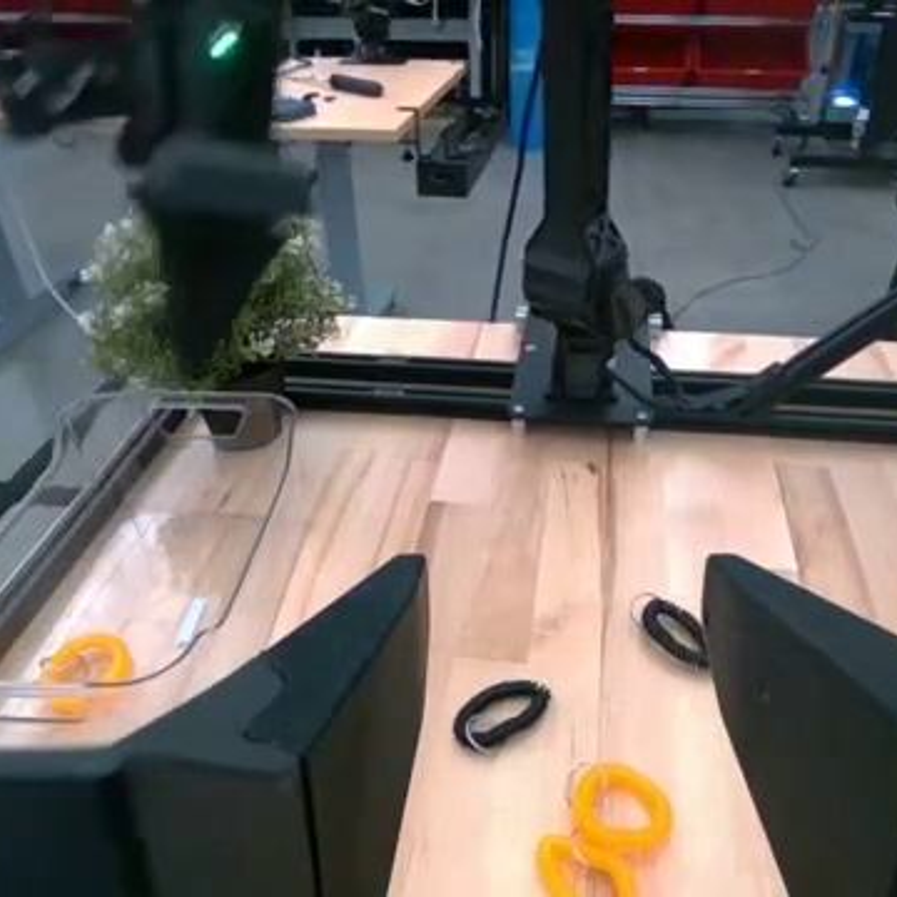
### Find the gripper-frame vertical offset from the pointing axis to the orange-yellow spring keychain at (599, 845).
down: 27.4 cm

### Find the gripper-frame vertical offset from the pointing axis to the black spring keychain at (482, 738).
down: 25.8 cm

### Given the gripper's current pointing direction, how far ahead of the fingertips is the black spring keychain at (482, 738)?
~28.6 cm

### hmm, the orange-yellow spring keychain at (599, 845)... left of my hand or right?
right

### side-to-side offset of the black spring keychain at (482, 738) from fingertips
left: 2.0 cm

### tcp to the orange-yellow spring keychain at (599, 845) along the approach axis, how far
~22.4 cm

